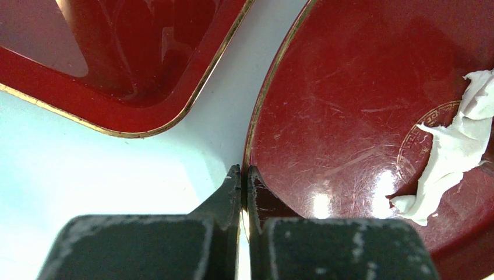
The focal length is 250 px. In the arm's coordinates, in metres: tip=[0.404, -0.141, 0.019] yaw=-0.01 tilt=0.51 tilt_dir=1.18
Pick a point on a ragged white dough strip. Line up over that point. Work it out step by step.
Ragged white dough strip: at (460, 140)
Where the gripper would land: (244, 168)
Gap right in the image ≈ 0.149 m
Gap up in the image ≈ 0.008 m
Image right, in the arm's axes = (cos(yaw), sin(yaw)) = (cos(-0.01), sin(-0.01)) = (1.000, -0.010)
Image up, in the arm's axes = (-sin(yaw), cos(yaw)) = (0.010, 1.000)
Move = gap right × image right + gap up × image up = 0.149 × (1.000, -0.010) + 0.008 × (0.010, 1.000) = (0.149, 0.007) m
New position = tip + move = (0.404, -0.141) + (0.149, 0.007) = (0.553, -0.134) m
Distance to move = √(0.149² + 0.007²) = 0.149 m
Lined up to begin with (within 0.02 m)? 0.149 ≥ 0.02, so no
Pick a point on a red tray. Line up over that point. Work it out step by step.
Red tray: at (108, 60)
Where the gripper would land: (244, 168)
Gap right in the image ≈ -0.064 m
Gap up in the image ≈ 0.065 m
Image right, in the arm's axes = (cos(yaw), sin(yaw)) = (cos(-0.01), sin(-0.01)) = (1.000, -0.010)
Image up, in the arm's axes = (-sin(yaw), cos(yaw)) = (0.010, 1.000)
Move = gap right × image right + gap up × image up = -0.064 × (1.000, -0.010) + 0.065 × (0.010, 1.000) = (-0.063, 0.066) m
New position = tip + move = (0.404, -0.141) + (-0.063, 0.066) = (0.341, -0.075) m
Distance to move = √((-0.063)² + 0.066²) = 0.091 m
Lined up to begin with (within 0.02 m)? 0.091 ≥ 0.02, so no
